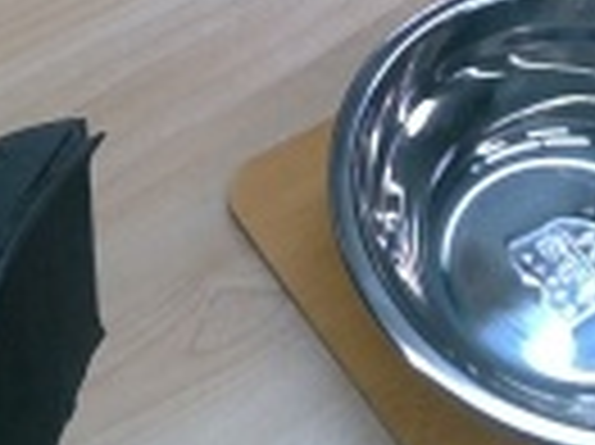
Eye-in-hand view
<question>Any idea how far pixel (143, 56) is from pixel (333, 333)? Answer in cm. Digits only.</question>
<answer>11.4</answer>
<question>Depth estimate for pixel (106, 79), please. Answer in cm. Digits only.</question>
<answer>31.3</answer>
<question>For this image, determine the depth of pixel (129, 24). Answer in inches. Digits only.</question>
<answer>12.7</answer>
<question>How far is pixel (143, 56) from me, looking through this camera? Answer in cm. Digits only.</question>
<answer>31.7</answer>
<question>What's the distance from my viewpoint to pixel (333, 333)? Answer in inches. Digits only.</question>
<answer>10.5</answer>
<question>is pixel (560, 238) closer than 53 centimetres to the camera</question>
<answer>Yes.</answer>
